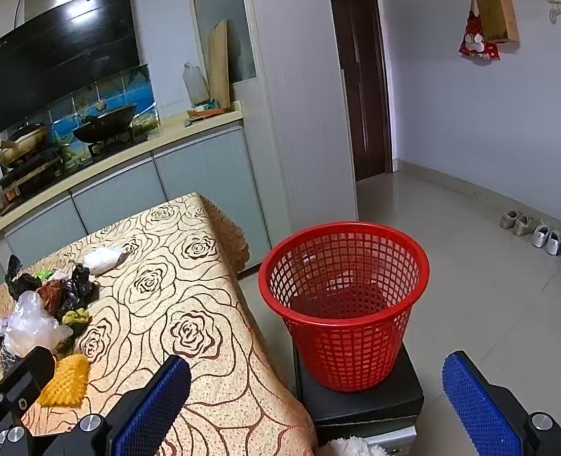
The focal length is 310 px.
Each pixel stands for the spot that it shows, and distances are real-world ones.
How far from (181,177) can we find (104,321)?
3.019ft

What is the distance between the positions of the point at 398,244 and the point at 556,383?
0.909 metres

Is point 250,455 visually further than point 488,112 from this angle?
No

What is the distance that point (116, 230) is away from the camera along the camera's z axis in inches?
24.79

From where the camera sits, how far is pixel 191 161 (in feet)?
3.932

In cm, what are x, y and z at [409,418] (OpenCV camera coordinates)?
(19.4, 28.9, 38.1)

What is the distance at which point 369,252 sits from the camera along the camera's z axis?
446mm

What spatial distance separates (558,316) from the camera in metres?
0.849

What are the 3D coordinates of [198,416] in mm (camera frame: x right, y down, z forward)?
(-72, 150, 216)

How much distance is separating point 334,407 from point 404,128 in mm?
2310

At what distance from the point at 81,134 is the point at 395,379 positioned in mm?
1421

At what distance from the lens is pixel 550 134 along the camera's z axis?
3.831 ft

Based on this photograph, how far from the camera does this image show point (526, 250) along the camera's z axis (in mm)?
1249

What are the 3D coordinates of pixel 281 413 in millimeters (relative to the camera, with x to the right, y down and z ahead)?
(-3, 140, 208)

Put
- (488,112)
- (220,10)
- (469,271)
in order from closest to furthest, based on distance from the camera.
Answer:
(220,10)
(469,271)
(488,112)

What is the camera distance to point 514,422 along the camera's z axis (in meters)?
0.051

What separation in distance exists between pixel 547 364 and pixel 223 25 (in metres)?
1.760

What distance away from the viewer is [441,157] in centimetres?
201.3

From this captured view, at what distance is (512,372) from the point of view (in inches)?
29.11

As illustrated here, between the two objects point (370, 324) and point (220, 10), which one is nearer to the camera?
point (370, 324)

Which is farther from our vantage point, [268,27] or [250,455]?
[268,27]

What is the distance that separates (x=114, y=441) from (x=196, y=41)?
6.060ft

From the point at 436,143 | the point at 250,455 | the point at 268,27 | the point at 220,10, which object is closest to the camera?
the point at 250,455
